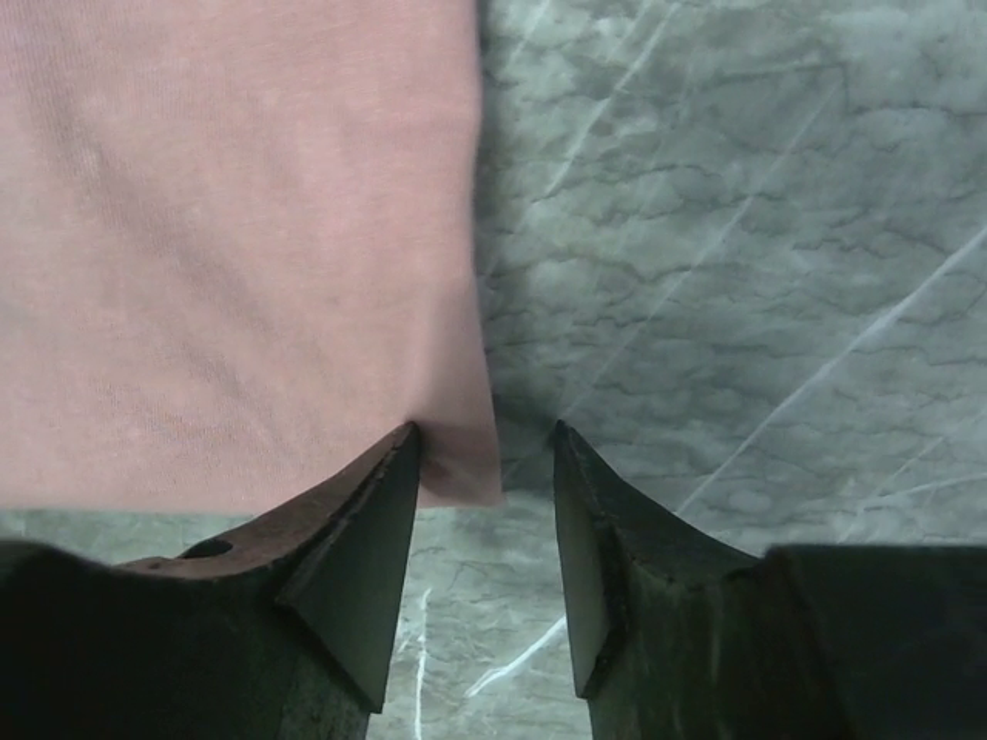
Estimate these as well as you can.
the hemmed pink cloth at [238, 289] distance from fingertips:
0.068 meters.
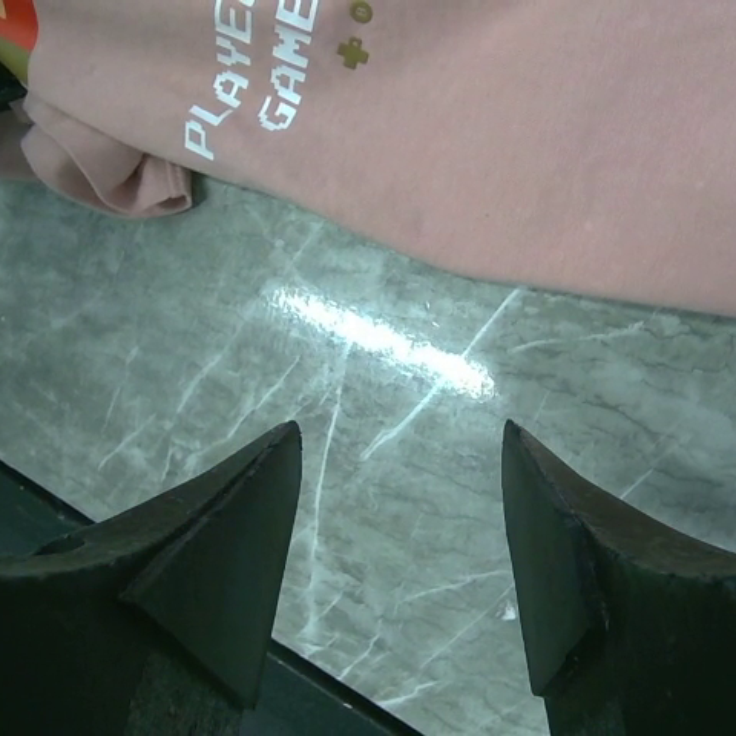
the pink cloth at [692, 154] distance from fingertips:
0.121 meters.
